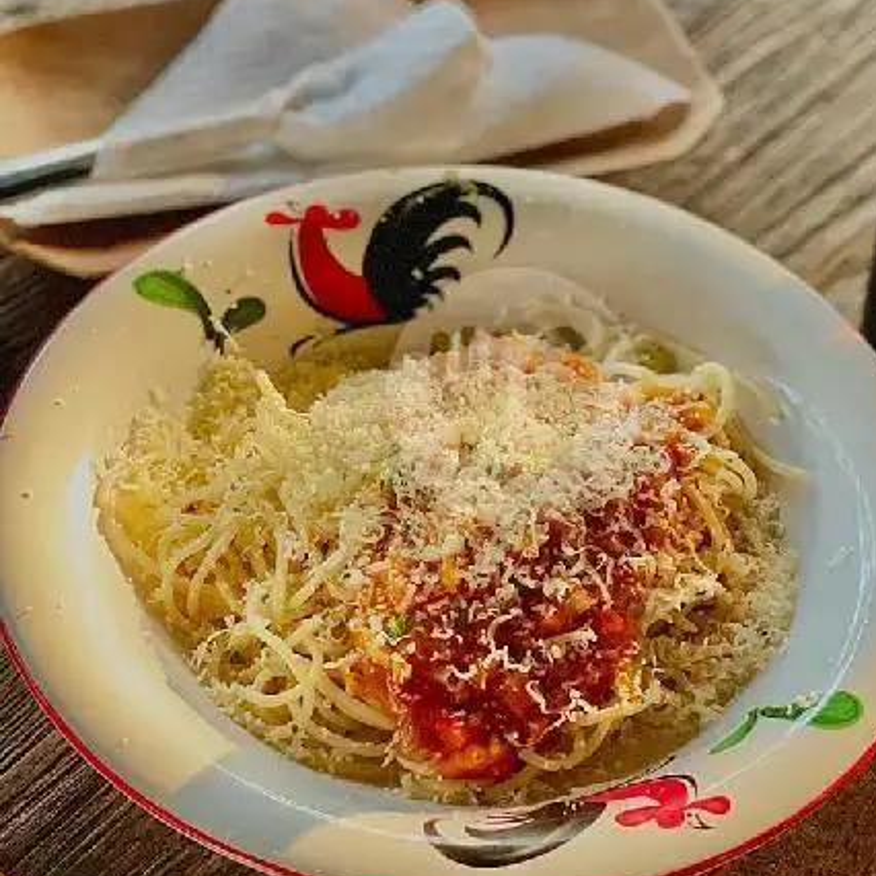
### Give the true size of the spaghetti at [461, 556] along its longest axis. Answer in millimeters. A rough figure will do.
165

